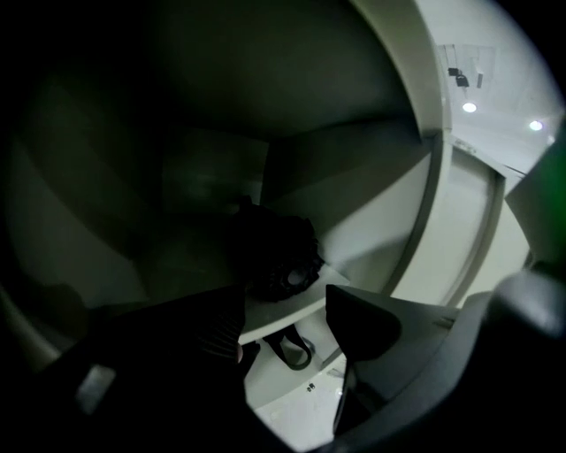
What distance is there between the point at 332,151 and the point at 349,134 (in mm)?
40

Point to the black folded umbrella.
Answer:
[274, 258]

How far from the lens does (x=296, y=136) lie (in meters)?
0.277

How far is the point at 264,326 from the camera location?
10.3 cm

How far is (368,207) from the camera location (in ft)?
0.500

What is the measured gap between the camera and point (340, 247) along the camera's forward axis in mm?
189

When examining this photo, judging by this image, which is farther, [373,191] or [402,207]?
[373,191]

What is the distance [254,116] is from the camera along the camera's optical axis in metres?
0.208

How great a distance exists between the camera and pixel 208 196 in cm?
35.6

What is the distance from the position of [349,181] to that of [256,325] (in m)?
0.204

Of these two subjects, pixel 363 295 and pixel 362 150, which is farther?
pixel 362 150

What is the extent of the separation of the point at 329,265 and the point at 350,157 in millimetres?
170

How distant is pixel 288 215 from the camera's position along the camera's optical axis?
29.8 cm

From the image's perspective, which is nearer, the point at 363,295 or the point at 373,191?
the point at 363,295

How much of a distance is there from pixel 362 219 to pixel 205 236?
0.263 metres

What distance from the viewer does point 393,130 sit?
116mm

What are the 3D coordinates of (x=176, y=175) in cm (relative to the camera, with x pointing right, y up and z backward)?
(-29.7, 13.5, -29.5)

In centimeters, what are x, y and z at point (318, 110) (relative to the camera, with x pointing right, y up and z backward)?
(4.9, 16.6, -15.5)
